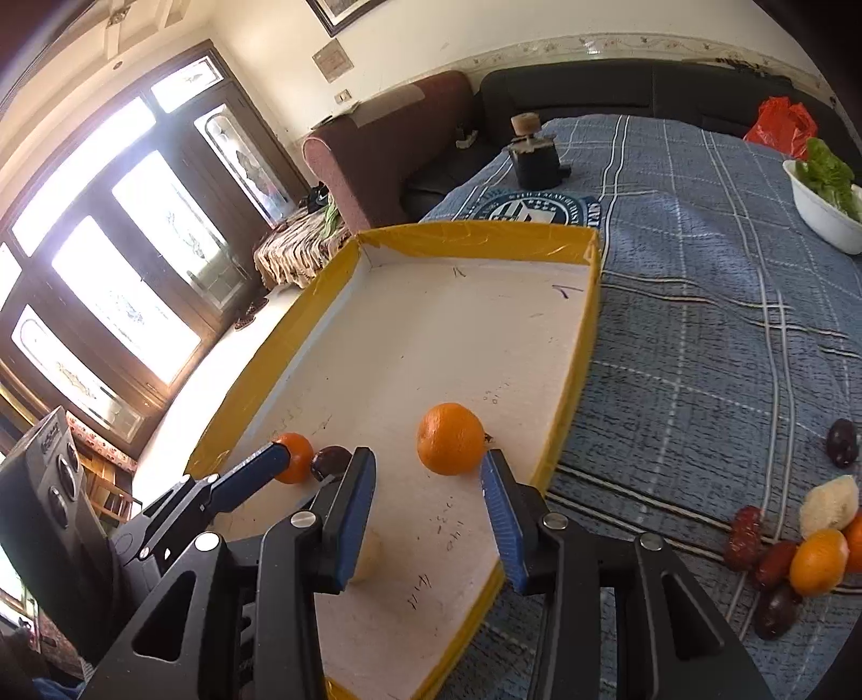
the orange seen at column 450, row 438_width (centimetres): 3.4
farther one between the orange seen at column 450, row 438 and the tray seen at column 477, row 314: tray
